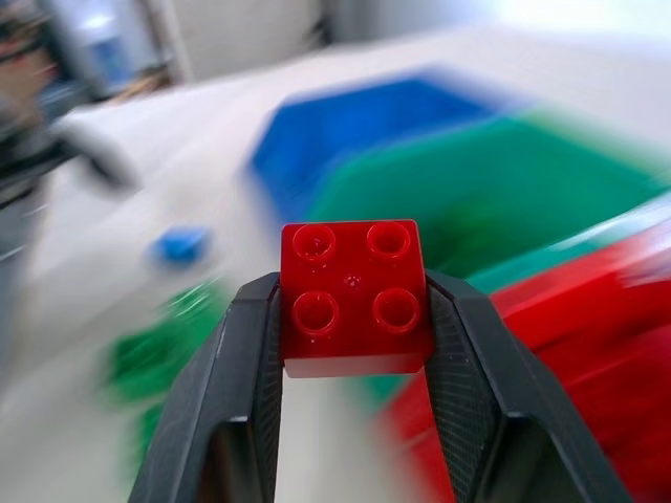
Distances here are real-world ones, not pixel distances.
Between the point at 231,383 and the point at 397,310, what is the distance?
0.039 metres

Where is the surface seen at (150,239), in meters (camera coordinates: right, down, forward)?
(-0.140, -0.007, 0.324)

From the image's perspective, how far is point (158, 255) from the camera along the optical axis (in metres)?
0.293

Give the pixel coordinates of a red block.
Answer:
(355, 297)

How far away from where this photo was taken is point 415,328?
8.5cm

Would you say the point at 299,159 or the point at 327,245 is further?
the point at 299,159

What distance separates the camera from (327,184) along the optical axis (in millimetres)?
229

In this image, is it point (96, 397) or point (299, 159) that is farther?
point (299, 159)

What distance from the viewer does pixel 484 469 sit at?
6.0 centimetres

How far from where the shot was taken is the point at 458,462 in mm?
69

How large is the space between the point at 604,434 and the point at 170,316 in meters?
0.209

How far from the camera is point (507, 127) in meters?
0.250

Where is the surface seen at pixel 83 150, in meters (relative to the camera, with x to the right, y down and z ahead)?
(-0.169, -0.068, 0.283)

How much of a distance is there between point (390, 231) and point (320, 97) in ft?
0.840

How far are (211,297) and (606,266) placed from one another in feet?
0.647

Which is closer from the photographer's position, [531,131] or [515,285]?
[515,285]

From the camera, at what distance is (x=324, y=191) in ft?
0.756

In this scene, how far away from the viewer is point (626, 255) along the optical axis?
0.151 m
